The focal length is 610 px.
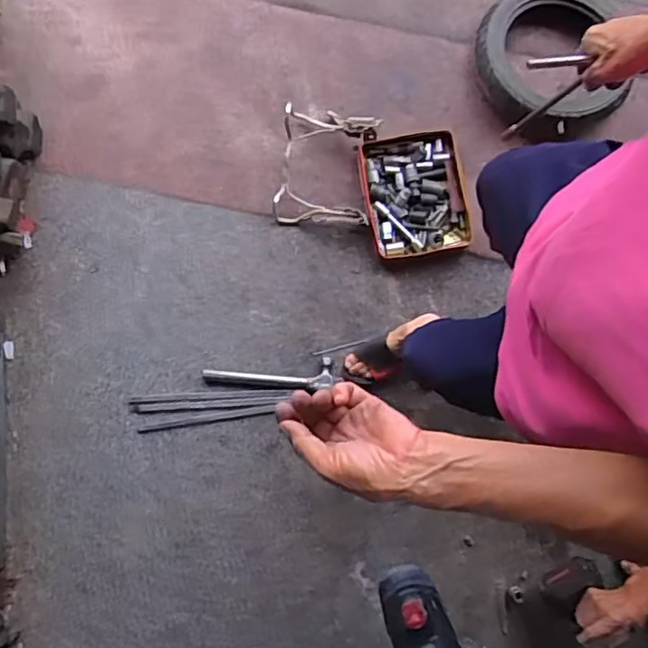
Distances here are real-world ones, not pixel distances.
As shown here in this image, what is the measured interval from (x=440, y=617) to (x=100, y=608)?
72.6 cm

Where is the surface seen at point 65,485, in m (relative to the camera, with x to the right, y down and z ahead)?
(-0.546, 0.341, 1.283)

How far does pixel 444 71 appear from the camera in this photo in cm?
151.3

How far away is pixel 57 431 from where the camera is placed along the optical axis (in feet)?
4.24

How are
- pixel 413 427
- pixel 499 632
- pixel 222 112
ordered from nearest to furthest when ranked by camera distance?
pixel 413 427
pixel 499 632
pixel 222 112

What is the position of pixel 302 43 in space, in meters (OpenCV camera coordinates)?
(-0.052, -0.683, 1.481)

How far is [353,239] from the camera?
1.44 meters

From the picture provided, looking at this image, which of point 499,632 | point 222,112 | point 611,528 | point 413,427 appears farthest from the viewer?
point 222,112

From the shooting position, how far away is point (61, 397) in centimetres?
130.4

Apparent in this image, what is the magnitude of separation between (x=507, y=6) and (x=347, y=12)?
1.285 feet

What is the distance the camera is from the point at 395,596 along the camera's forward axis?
960mm

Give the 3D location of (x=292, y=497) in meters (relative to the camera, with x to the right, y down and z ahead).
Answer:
(-0.068, 0.377, 1.322)

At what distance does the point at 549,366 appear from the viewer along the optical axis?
1.751 ft

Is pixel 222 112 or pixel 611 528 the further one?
pixel 222 112

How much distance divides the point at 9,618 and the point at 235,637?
1.524 ft

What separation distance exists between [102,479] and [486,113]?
1.24 meters

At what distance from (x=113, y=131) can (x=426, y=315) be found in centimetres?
83.9

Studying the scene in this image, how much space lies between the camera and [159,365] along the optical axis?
1332mm

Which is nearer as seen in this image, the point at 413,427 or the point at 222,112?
the point at 413,427

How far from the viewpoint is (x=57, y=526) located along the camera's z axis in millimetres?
1278

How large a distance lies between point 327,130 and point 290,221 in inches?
8.85

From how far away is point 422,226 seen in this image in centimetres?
140.9

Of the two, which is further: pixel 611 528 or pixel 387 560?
pixel 387 560
